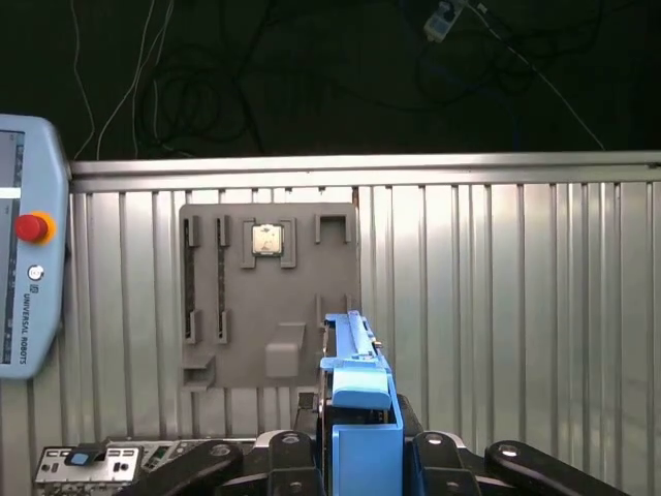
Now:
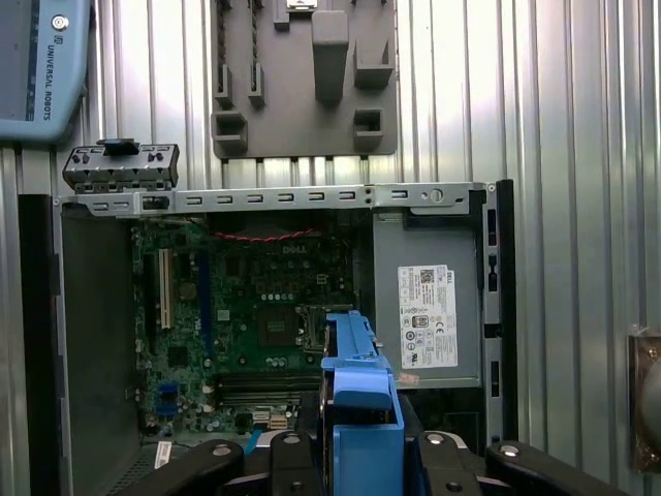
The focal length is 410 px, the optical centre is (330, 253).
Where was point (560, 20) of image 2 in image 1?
[517, 258]
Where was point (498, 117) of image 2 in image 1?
[455, 351]
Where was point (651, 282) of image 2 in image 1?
out of view
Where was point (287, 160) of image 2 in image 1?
[253, 390]
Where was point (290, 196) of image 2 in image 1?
out of view
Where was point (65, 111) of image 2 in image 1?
[41, 354]
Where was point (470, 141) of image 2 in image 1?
[428, 373]
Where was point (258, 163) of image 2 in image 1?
[226, 393]
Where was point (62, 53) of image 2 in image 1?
[37, 301]
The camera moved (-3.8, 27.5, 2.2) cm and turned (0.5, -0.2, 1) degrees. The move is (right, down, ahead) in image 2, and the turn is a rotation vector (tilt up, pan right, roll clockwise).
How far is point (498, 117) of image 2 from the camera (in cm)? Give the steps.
Match in image 1: (455, 351)
Lens distortion: small
Corrected for the turn = (455, 351) rotated by (-0.5, 0.2, -1) degrees = (459, 353)
Disparity in y = 353 − 117 = 236 px
Pixels from centre = 353 − 253 = 100 px
Depth = (focal length × move down − pixels from centre × move ahead) ÷ disparity = (410 × 27.5 − 100 × 2.2) ÷ 236 = (11275 − 220) ÷ 236 = 11055 ÷ 236 = 46.8 cm
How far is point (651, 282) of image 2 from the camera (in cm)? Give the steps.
Match in image 1: out of view, so can't triangulate
Depth by eye ≈ 46.6 cm
